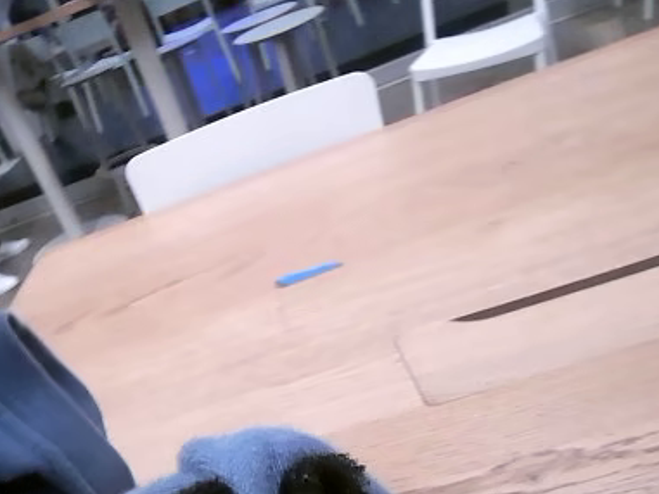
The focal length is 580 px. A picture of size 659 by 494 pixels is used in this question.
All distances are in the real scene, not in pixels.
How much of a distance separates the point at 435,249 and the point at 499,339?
0.158m

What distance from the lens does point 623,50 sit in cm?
92.4

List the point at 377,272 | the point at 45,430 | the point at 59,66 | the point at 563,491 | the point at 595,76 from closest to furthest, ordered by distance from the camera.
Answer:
1. the point at 45,430
2. the point at 563,491
3. the point at 377,272
4. the point at 595,76
5. the point at 59,66

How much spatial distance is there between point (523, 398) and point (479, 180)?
0.347 m

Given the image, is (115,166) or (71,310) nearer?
(71,310)

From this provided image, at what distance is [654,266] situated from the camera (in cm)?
49.7

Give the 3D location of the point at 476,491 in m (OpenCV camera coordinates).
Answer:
(0.085, 0.144, 0.360)

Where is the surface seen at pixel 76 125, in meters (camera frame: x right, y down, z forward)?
(-1.186, -0.585, 2.654)

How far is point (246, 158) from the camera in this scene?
92.7 centimetres

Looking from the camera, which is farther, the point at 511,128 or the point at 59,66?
the point at 59,66

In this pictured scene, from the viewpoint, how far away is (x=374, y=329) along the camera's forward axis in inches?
20.63

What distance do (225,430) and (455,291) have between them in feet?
0.766

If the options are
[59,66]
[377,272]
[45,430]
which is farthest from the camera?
[59,66]

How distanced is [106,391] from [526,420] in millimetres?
386

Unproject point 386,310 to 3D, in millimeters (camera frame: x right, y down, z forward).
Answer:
(50, 57, 544)

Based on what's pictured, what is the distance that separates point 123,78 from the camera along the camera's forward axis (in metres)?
2.634

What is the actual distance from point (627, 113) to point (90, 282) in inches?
28.05

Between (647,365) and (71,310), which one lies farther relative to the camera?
(71,310)

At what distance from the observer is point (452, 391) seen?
0.437 metres

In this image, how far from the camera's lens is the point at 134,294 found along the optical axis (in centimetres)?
74.1

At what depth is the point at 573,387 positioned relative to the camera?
413mm

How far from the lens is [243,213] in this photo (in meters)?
0.863

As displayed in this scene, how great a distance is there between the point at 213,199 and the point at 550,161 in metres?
0.484
